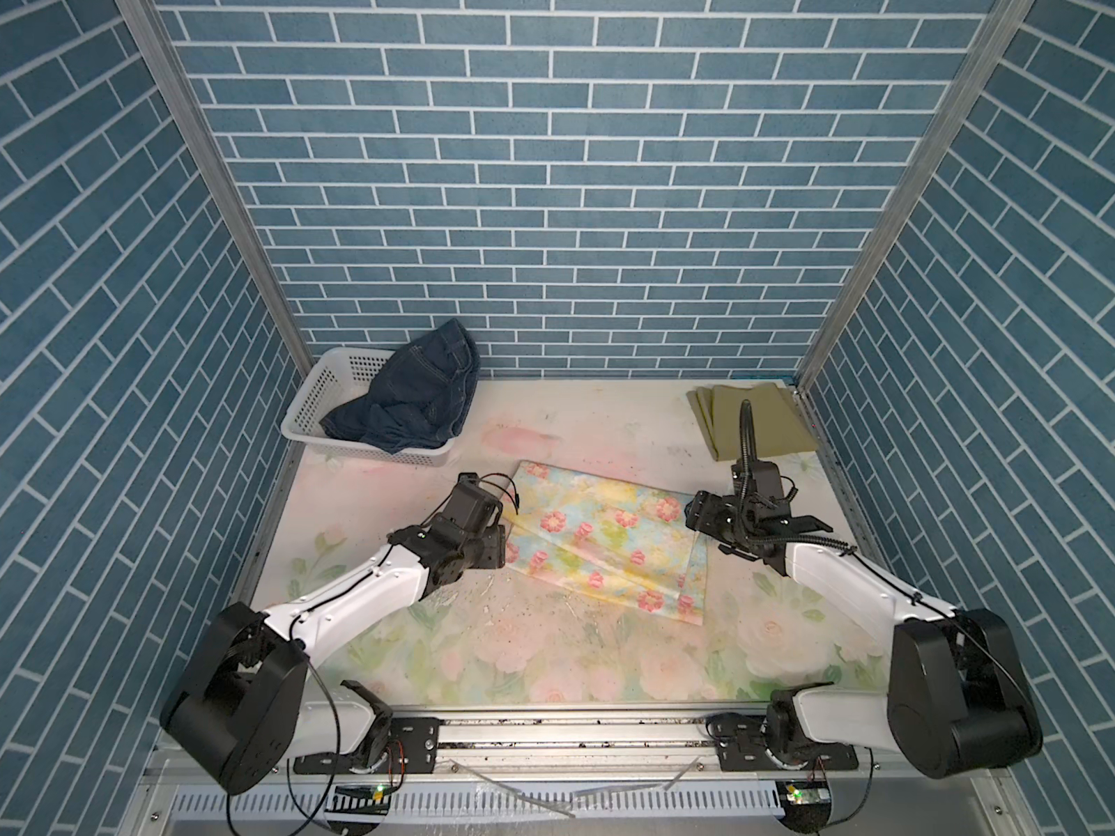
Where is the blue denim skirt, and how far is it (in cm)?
(425, 391), 116.5 cm
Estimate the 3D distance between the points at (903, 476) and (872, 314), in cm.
33.1
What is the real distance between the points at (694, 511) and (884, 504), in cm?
44.2
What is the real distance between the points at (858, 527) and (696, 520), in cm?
45.0
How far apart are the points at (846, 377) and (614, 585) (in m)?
0.698
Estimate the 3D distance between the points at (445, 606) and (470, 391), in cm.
41.2
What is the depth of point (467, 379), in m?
1.056
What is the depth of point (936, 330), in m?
0.868
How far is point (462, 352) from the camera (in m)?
1.106
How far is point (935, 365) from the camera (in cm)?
86.7
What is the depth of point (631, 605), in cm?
87.6
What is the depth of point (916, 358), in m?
0.908
